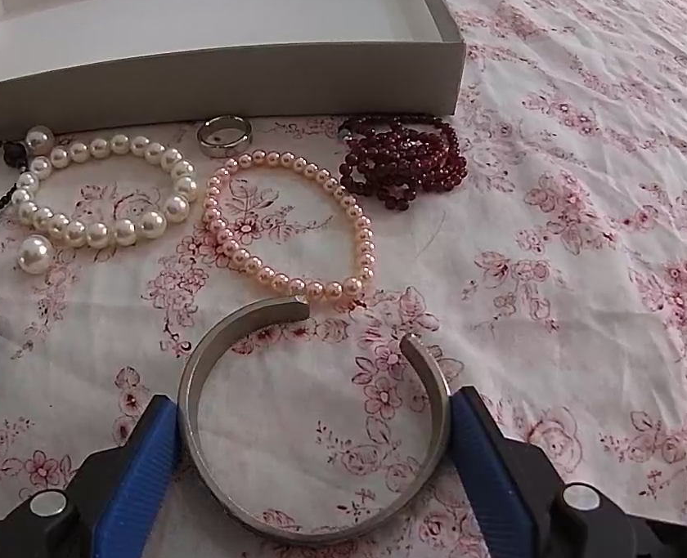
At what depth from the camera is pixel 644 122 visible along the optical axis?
208 mm

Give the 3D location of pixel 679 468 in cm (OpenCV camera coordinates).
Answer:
(9.4, 5.3, 11.1)

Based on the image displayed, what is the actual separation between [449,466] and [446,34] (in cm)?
17.0

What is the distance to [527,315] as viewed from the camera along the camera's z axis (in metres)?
0.142

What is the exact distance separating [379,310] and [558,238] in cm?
6.9

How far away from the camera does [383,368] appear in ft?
0.434

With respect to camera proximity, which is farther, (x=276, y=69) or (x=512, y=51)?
(x=512, y=51)

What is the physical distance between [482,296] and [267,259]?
66 millimetres

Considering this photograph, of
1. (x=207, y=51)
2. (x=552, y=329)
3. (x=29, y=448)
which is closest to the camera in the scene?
(x=29, y=448)

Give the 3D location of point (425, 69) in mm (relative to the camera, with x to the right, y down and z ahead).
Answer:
(32, -80, 180)

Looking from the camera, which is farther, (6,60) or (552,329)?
(6,60)

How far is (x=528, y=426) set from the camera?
0.399 ft

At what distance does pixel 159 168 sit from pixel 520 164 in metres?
0.139

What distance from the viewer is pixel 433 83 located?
0.609ft

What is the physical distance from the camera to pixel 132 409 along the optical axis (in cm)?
12.3

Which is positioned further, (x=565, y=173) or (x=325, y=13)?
(x=325, y=13)

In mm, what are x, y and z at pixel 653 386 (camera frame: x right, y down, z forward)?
(92, 32, 127)

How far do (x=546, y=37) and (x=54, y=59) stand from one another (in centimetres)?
29.0

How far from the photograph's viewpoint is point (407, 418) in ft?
0.405

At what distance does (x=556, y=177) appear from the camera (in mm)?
178

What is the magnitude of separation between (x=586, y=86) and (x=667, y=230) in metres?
0.101

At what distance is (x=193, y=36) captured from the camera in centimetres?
24.6

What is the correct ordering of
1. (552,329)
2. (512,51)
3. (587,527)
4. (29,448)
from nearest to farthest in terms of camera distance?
(587,527) → (29,448) → (552,329) → (512,51)
